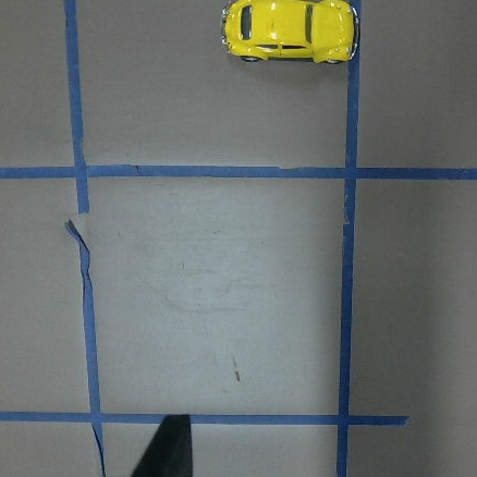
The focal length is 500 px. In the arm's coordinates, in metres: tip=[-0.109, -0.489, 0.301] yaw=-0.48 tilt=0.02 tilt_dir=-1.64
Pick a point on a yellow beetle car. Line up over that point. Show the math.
Yellow beetle car: pixel (261, 27)
Going straight down, the gripper lands at: (316, 266)
Gap right in the picture ~ -0.039 m
Gap up in the picture ~ 0.199 m
Picture right, in the arm's axes = (cos(yaw), sin(yaw)) = (cos(-0.48), sin(-0.48)) = (0.887, -0.462)
Picture up, in the arm's axes = (-sin(yaw), cos(yaw)) = (0.462, 0.887)
Move = gap right * picture right + gap up * picture up = -0.039 * (0.887, -0.462) + 0.199 * (0.462, 0.887) = (0.057, 0.195) m
New position = tip + move = (-0.109, -0.489) + (0.057, 0.195) = (-0.052, -0.294) m
Length of the move = sqrt(0.057**2 + 0.195**2) = 0.203 m
Lined up before the move (within 0.02 m)? 0.203 >= 0.02, so no
